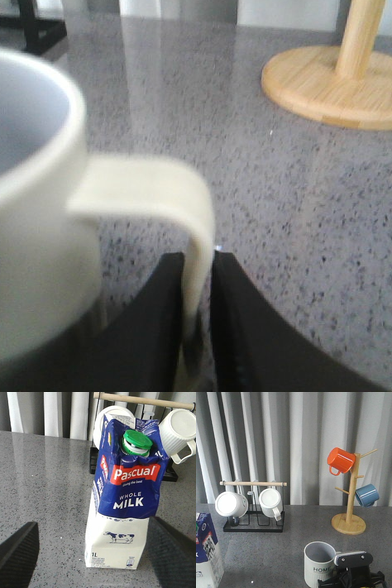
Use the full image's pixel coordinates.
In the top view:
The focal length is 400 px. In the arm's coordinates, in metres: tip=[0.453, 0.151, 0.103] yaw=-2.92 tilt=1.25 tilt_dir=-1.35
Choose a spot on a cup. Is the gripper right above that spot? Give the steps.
Cup: at (1, 201)
Going straight down, the gripper lands at: (204, 294)
Error right in the image ≈ -0.031 m
Error up in the image ≈ -0.022 m, ignoring height (the point only appears above the landing spot because of the viewpoint)
Image right, in the arm's axes = (cos(yaw), sin(yaw)) = (cos(-2.92), sin(-2.92)) = (-0.976, -0.220)
Image up, in the arm's axes = (-sin(yaw), cos(yaw)) = (0.220, -0.976)
Move = error right × image right + error up × image up = -0.031 × (-0.976, -0.220) + (-0.022) × (0.220, -0.976) = (0.025, 0.028) m
Target = tip + move = (0.453, 0.151) + (0.025, 0.028) = (0.478, 0.179) m
Distance to move = √(0.025² + 0.028²) = 0.038 m
Lined up (within 0.02 m)? 0.038 ≥ 0.02, so no
